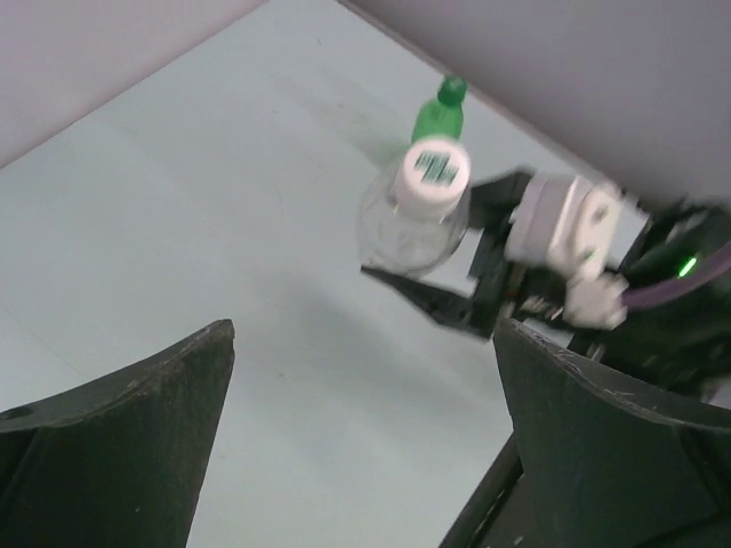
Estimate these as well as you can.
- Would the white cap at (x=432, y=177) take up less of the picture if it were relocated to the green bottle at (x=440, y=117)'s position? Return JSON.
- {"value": "yes"}
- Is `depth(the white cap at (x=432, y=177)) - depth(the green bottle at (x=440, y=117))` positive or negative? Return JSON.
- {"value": "negative"}
